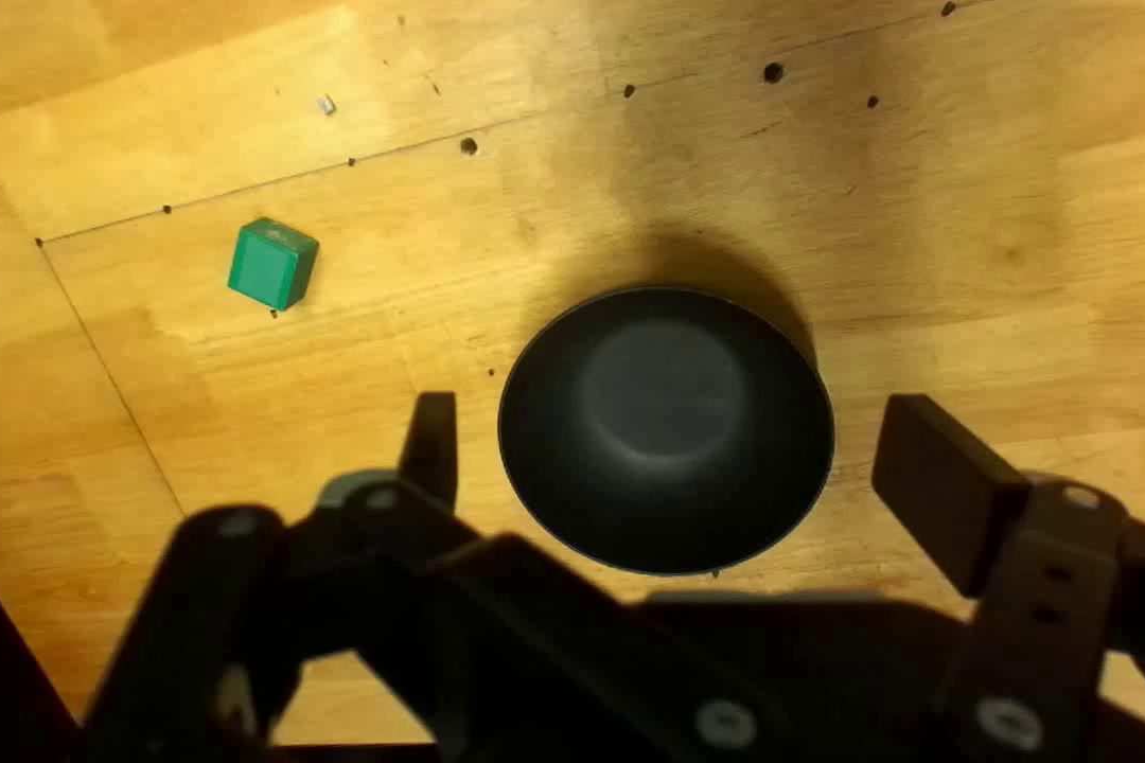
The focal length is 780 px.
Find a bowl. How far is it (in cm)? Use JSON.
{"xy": [666, 383], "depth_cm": 43.5}
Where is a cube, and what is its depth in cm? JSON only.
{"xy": [270, 266], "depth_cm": 43.1}
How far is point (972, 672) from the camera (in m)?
0.073
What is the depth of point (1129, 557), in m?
0.109
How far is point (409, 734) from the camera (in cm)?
58.8
